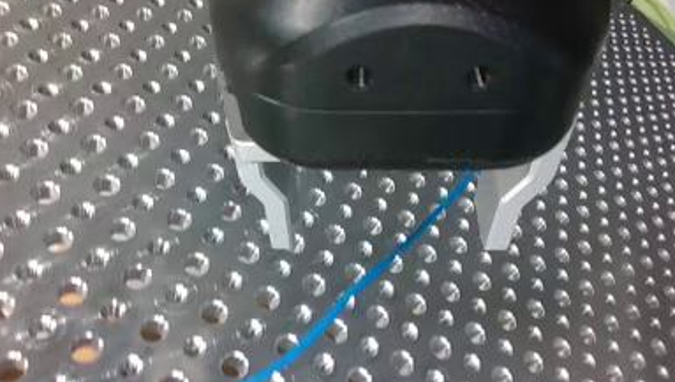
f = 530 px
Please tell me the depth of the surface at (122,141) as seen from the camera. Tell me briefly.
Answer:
About 21.4 cm from the camera.
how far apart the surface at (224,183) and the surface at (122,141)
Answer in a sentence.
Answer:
The distance is about 4.2 cm.
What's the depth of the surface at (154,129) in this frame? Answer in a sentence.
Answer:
It's about 22.3 cm away.
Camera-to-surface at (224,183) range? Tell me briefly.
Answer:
Depth: 22.0 cm.
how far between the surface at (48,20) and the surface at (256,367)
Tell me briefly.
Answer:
roughly 17.6 cm
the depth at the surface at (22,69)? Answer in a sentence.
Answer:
It's about 21.7 cm away.
